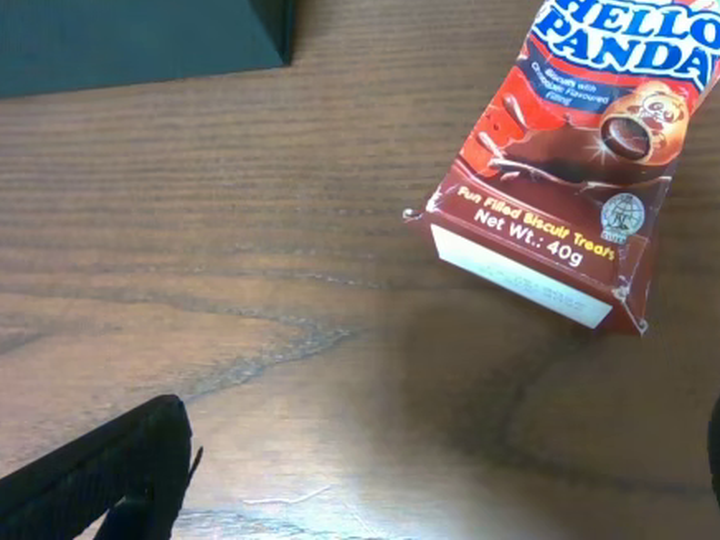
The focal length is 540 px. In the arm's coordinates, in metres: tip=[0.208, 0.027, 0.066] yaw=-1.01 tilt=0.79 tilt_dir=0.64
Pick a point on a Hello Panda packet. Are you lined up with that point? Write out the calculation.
Hello Panda packet: pixel (537, 217)
Where the gripper would land if lowered vertically: (461, 438)
Error right in the picture ≈ 0.022 m
Error up in the picture ≈ 0.054 m
Picture right, in the arm's axes = (cos(yaw), sin(yaw)) = (cos(-1.01), sin(-1.01)) = (0.532, -0.847)
Picture up, in the arm's axes = (-sin(yaw), cos(yaw)) = (0.847, 0.532)
Move = error right × picture right + error up × picture up = 0.022 × (0.532, -0.847) + 0.054 × (0.847, 0.532) = (0.057, 0.010) m
New position = tip + move = (0.208, 0.027) + (0.057, 0.010) = (0.265, 0.037) m
Distance to move = √(0.057² + 0.010²) = 0.058 m
Lined up (within 0.02 m)? 0.058 ≥ 0.02, so no
